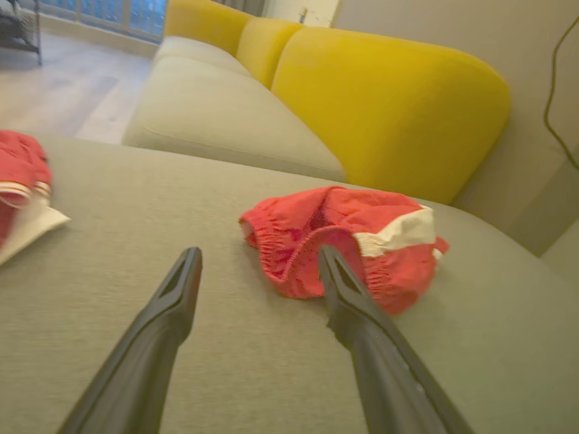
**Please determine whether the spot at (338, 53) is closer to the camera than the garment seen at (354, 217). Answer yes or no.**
No.

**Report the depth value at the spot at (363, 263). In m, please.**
Around 0.244 meters.

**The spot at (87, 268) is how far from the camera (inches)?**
Around 8.4 inches.

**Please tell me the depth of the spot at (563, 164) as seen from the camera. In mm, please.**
Around 691 millimeters.

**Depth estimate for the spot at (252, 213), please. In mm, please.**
Around 271 millimeters.

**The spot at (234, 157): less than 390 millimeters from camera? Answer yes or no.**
No.

